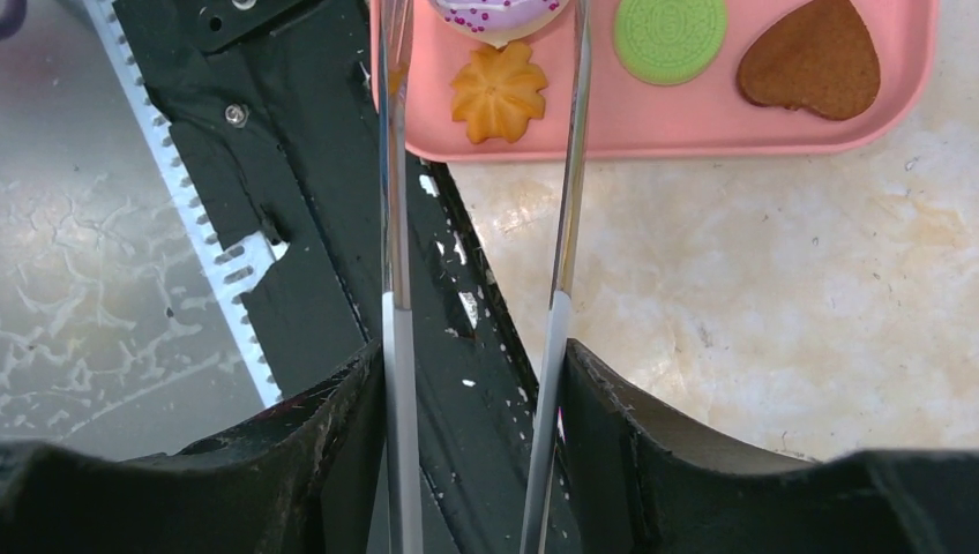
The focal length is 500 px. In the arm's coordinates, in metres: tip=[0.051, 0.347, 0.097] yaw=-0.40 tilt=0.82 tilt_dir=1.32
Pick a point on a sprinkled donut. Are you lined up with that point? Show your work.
Sprinkled donut: pixel (498, 22)
Going straight down, the gripper lands at: (507, 313)
Error right in the picture ≈ -0.001 m
Error up in the picture ≈ 0.118 m
Picture right, in the arm's axes = (cos(yaw), sin(yaw)) = (cos(-0.40), sin(-0.40)) = (0.921, -0.389)
Picture up, in the arm's axes = (-sin(yaw), cos(yaw)) = (0.389, 0.921)
Move = error right × picture right + error up × picture up = -0.001 × (0.921, -0.389) + 0.118 × (0.389, 0.921) = (0.045, 0.109) m
New position = tip + move = (0.051, 0.347) + (0.045, 0.109) = (0.096, 0.456) m
Distance to move = √(0.045² + 0.109²) = 0.118 m
Lined up (within 0.02 m)? 0.118 ≥ 0.02, so no
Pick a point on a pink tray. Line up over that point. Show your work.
Pink tray: pixel (688, 120)
Going straight down, the gripper lands at: (507, 313)
Error right in the picture ≈ 0.077 m
Error up in the picture ≈ 0.085 m
Picture right, in the arm's axes = (cos(yaw), sin(yaw)) = (cos(-0.40), sin(-0.40)) = (0.921, -0.389)
Picture up, in the arm's axes = (-sin(yaw), cos(yaw)) = (0.389, 0.921)
Move = error right × picture right + error up × picture up = 0.077 × (0.921, -0.389) + 0.085 × (0.389, 0.921) = (0.104, 0.048) m
New position = tip + move = (0.051, 0.347) + (0.104, 0.048) = (0.155, 0.395) m
Distance to move = √(0.104² + 0.048²) = 0.115 m
Already lined up (within 0.02 m)? 0.115 ≥ 0.02, so no
